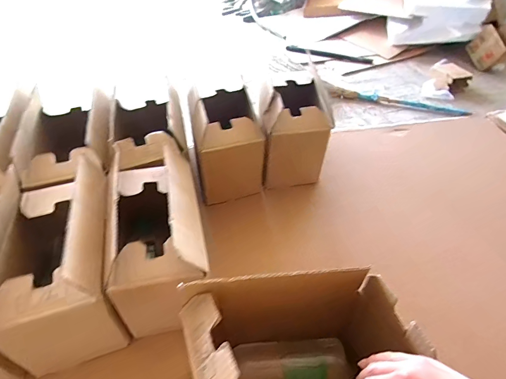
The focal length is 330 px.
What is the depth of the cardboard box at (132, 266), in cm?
53.1
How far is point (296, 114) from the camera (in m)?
0.684
